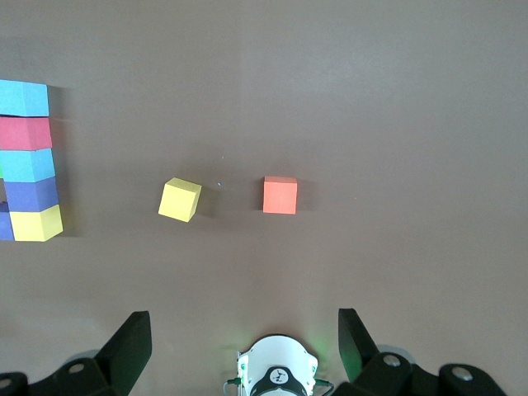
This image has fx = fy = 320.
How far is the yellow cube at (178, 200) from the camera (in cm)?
64.0
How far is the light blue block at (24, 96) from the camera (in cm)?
57.2
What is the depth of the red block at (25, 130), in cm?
58.0
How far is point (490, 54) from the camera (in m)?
0.577
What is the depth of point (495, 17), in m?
0.561
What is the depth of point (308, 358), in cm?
74.8
